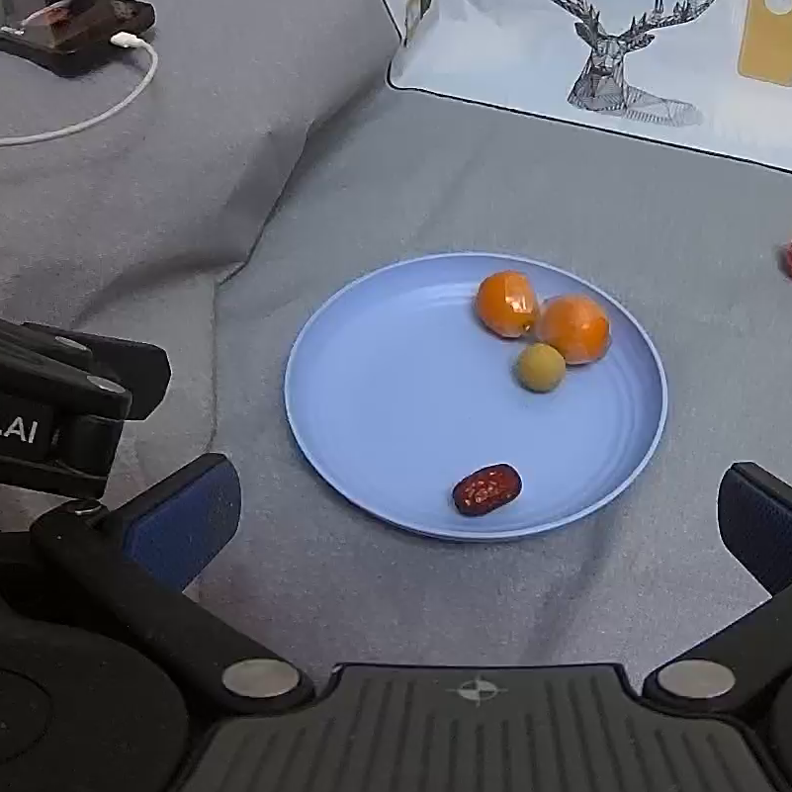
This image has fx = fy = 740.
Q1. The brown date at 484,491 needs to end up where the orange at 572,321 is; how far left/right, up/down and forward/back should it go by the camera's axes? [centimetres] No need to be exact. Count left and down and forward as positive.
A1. [-5, -8, 7]

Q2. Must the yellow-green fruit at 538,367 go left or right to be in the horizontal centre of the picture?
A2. left

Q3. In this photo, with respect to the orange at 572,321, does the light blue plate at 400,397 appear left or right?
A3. left

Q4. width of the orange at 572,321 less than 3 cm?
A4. no

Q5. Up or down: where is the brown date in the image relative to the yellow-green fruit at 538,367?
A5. down

